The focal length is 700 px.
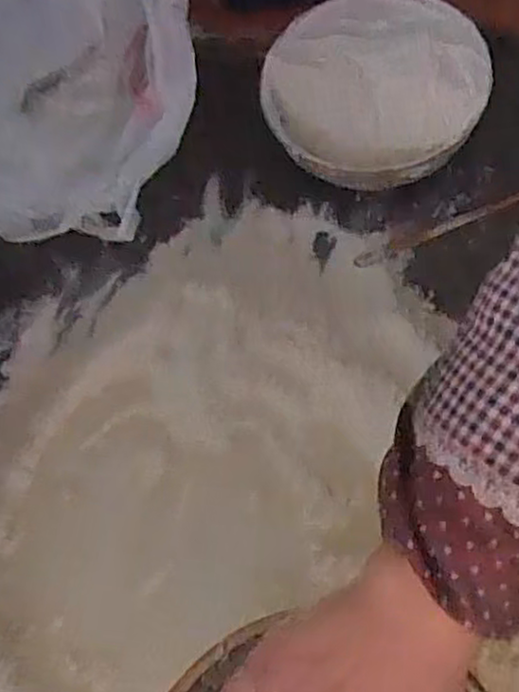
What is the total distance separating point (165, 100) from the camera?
0.575 metres

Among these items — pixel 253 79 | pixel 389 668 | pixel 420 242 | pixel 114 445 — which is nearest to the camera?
pixel 389 668

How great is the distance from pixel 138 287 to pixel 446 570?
1.260 feet

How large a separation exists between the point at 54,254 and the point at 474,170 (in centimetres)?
37.4

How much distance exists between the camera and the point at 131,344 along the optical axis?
565 mm

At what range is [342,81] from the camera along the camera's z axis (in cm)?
58.5

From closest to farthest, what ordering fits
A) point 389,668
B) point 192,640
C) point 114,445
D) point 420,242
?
point 389,668
point 192,640
point 114,445
point 420,242

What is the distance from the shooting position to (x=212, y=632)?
48.8cm

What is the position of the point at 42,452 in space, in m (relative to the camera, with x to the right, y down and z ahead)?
(-0.166, 0.081, 0.546)

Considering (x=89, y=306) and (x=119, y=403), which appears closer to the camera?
(x=119, y=403)

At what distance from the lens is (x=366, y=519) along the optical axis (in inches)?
19.45

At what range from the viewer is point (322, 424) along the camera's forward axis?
1.713 ft

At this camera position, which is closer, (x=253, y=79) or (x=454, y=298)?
(x=454, y=298)

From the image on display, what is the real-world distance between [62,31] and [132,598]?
513 millimetres

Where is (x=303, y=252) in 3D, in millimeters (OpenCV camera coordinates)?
(38, -79, 595)

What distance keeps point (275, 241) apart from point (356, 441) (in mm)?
193

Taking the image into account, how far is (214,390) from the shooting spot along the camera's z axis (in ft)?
1.755

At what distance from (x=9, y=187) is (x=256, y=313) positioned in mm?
232

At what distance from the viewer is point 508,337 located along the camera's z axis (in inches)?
11.55

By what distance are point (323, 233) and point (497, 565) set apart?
379mm

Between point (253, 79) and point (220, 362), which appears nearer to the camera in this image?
point (220, 362)

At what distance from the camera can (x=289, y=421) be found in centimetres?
52.7

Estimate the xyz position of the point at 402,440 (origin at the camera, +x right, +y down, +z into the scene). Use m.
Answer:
(0.069, 0.046, 0.333)
